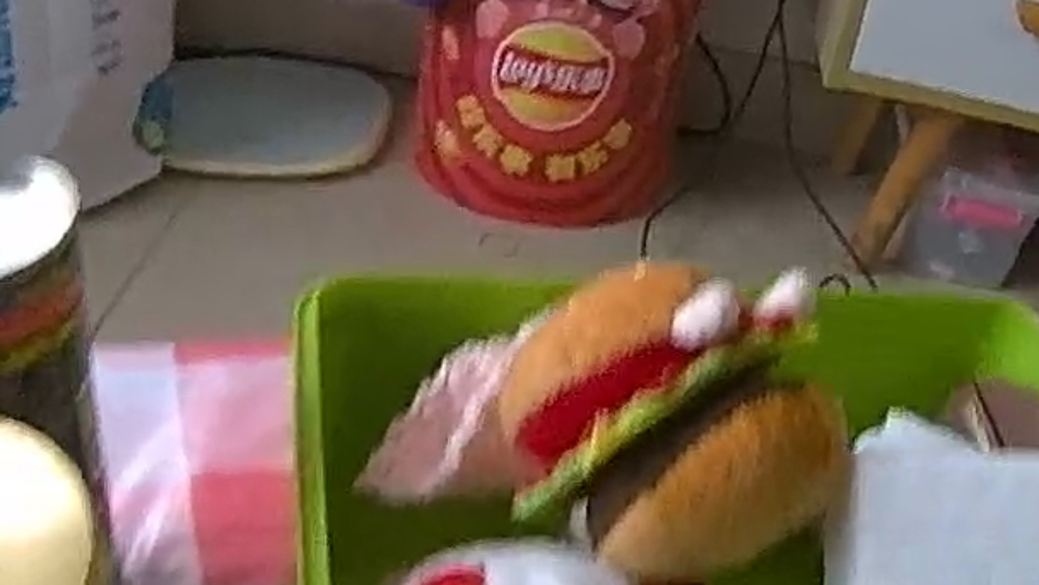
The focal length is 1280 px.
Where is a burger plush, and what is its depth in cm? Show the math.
Position in the image: (651, 406)
Edge pixels: (641, 263), (702, 581)
Size in the image = sqrt((702 - 641)^2 + (581 - 263)^2) = 324 px
Actual size ≈ 7.6 cm
Depth = focal length * actual size / size in the image = 1280 * 7.6 / 324 = 30.0 cm
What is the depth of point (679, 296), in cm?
29.3
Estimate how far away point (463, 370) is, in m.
0.37
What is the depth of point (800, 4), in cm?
118.9
